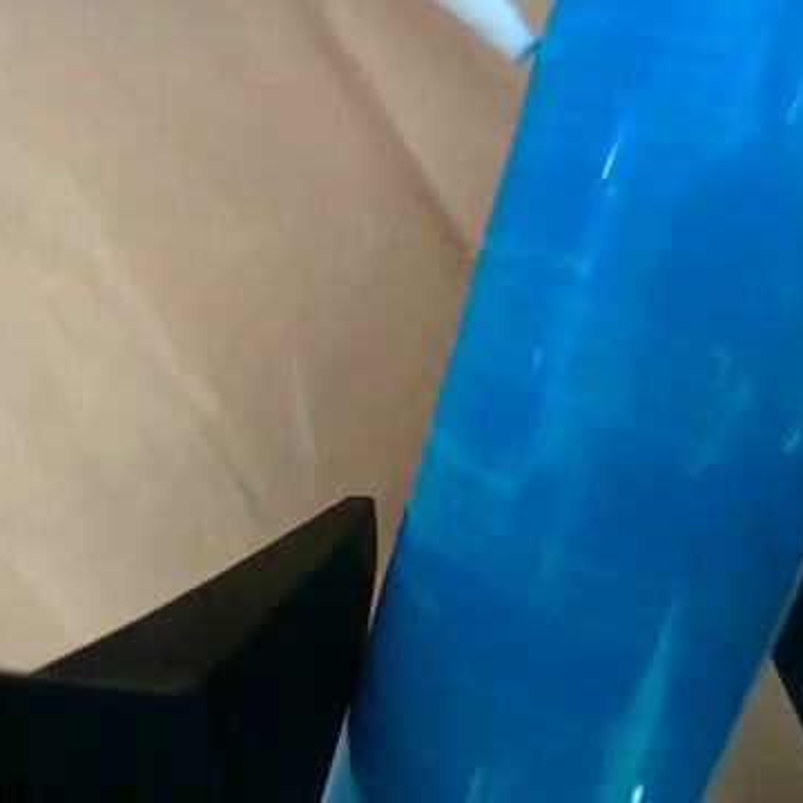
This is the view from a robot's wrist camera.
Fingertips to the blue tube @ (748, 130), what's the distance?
About 6.3 cm.
